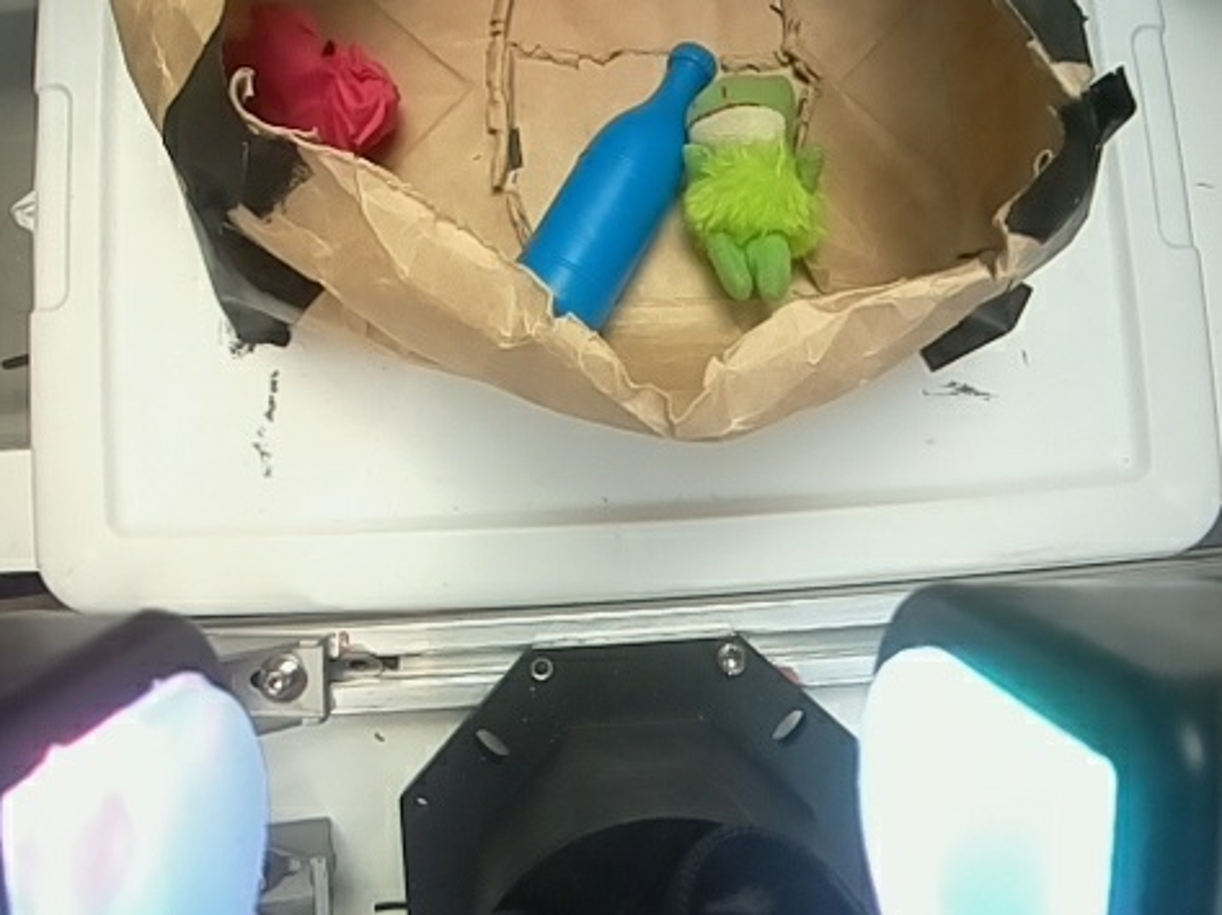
how long the green animal at pixel (753, 184) in real life
[cm] Answer: 7.1
What does the green animal at pixel (753, 184) measure across in cm? Answer: 4.2
distance from camera to the green animal at pixel (753, 184) in cm? Answer: 26.6
